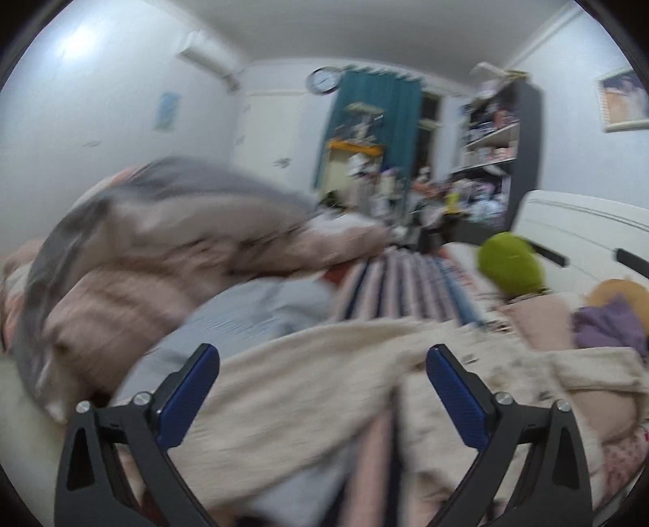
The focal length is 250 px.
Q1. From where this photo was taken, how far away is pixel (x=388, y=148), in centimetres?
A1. Around 260.4 cm.

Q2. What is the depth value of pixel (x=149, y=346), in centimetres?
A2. Around 23.8 cm.

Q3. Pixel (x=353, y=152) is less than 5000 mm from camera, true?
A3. Yes.

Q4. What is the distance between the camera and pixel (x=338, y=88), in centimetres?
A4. Around 249.0 cm.

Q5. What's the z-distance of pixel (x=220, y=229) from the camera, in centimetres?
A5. Around 40.7 cm.

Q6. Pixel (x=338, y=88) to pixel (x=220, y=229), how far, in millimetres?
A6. Around 3087 mm.

